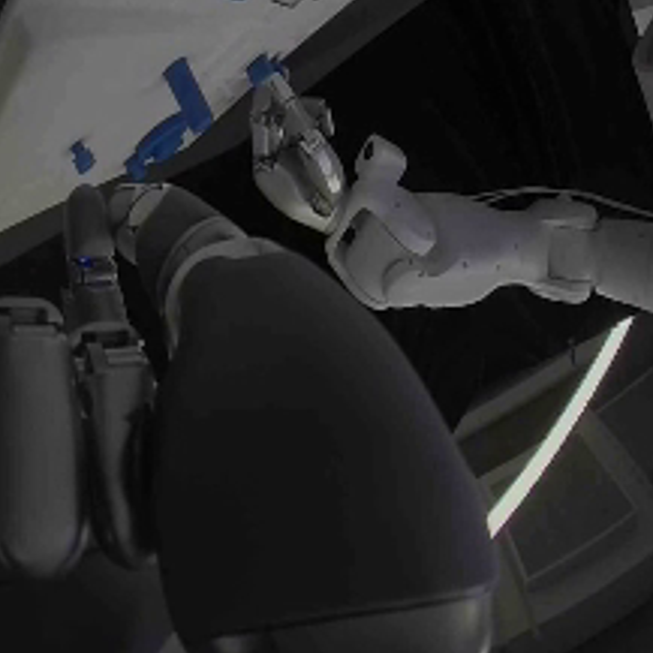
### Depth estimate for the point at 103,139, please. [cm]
24 centimeters or so.

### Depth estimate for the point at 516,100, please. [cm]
138 centimeters or so.

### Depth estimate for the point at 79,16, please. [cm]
11 centimeters or so.

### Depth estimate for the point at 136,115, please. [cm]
25 centimeters or so.

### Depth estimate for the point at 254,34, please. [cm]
28 centimeters or so.

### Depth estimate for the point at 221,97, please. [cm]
38 centimeters or so.

